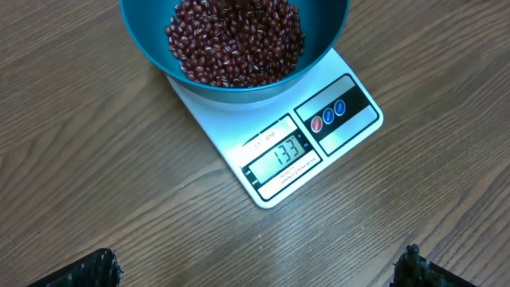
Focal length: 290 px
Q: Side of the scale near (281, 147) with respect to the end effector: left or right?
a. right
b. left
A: a
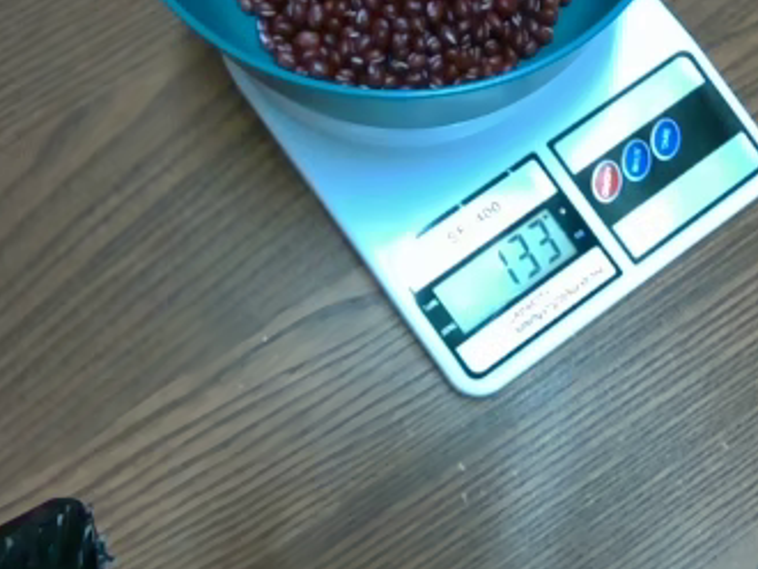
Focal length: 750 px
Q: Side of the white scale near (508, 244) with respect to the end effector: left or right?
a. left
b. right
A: b
